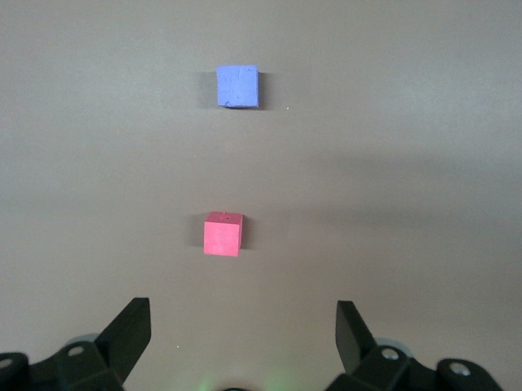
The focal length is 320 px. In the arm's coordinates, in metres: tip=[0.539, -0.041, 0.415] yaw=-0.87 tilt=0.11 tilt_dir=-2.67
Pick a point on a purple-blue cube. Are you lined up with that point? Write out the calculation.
Purple-blue cube: at (238, 91)
Spot straight below the gripper: (263, 187)
Error right in the image ≈ -0.035 m
Error up in the image ≈ 0.159 m
Image right, in the arm's axes = (cos(yaw), sin(yaw)) = (cos(-0.87), sin(-0.87)) = (0.645, -0.764)
Image up, in the arm's axes = (-sin(yaw), cos(yaw)) = (0.764, 0.645)
Move = error right × image right + error up × image up = -0.035 × (0.645, -0.764) + 0.159 × (0.764, 0.645) = (0.099, 0.129) m
New position = tip + move = (0.539, -0.041) + (0.099, 0.129) = (0.638, 0.088) m
Distance to move = √(0.099² + 0.129²) = 0.163 m
Lined up (within 0.02 m)? 0.163 ≥ 0.02, so no
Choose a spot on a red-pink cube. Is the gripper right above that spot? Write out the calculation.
Red-pink cube: at (223, 227)
Spot straight below the gripper: (263, 187)
Error right in the image ≈ -0.067 m
Error up in the image ≈ -0.060 m
Image right, in the arm's axes = (cos(yaw), sin(yaw)) = (cos(-0.87), sin(-0.87)) = (0.645, -0.764)
Image up, in the arm's axes = (-sin(yaw), cos(yaw)) = (0.764, 0.645)
Move = error right × image right + error up × image up = -0.067 × (0.645, -0.764) + (-0.060) × (0.764, 0.645) = (-0.089, 0.012) m
New position = tip + move = (0.539, -0.041) + (-0.089, 0.012) = (0.450, -0.029) m
Distance to move = √((-0.089)² + 0.012²) = 0.090 m
Lined up (within 0.02 m)? 0.090 ≥ 0.02, so no
